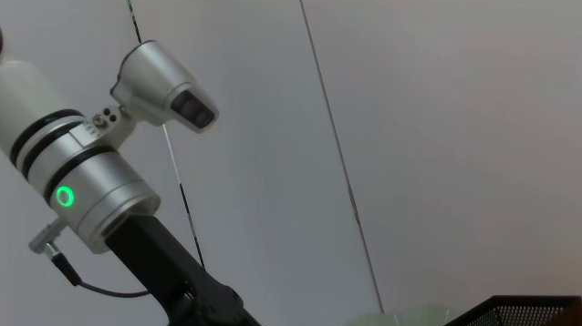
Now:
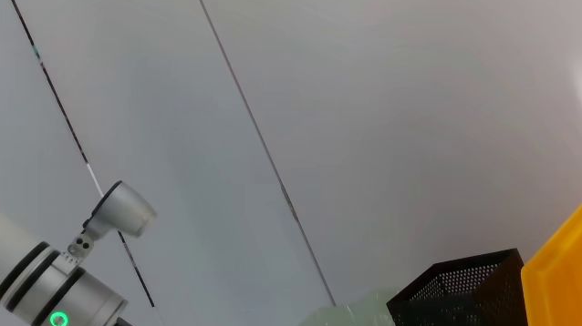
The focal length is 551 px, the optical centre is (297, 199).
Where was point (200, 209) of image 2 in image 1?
[265, 196]
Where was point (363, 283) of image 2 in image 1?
[414, 296]
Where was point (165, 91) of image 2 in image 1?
[250, 79]
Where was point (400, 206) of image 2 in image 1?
[465, 227]
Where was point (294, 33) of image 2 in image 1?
[385, 42]
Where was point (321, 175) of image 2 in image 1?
[390, 184]
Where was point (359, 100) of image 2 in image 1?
[441, 117]
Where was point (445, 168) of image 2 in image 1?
[518, 198]
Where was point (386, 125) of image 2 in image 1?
[464, 146]
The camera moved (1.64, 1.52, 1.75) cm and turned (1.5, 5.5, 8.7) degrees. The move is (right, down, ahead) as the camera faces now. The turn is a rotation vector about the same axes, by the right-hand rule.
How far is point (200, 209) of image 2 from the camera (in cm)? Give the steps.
In image 1: (265, 196)
Lens distortion: small
With the camera's turn undone = (265, 196) rotated by (-1.5, -5.5, -8.7) degrees = (213, 219)
Parallax in x = 213 − 200 = 13 px
Pixels from centre = 213 − 297 = -84 px
Depth = (focal length × move right − pixels from centre × move ahead) ÷ parallax = (551 × 1.64 − (-84) × 1.75) ÷ 13 = (903.64 − (-147)) ÷ 13 = 1050.64 ÷ 13 = 80.8 cm
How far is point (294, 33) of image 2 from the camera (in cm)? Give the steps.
In image 1: (385, 42)
Lens distortion: small
With the camera's turn undone = (385, 42) rotated by (-1.5, -5.5, -8.7) degrees = (308, 51)
Parallax in y = 51 − 33 = 18 px
Pixels from centre = 51 − 199 = -148 px
Depth = (focal length × move down − pixels from centre × move ahead) ÷ parallax = (551 × 1.52 − (-148) × 1.75) ÷ 18 = (837.52 − (-259)) ÷ 18 = 1096.52 ÷ 18 = 60.9 cm
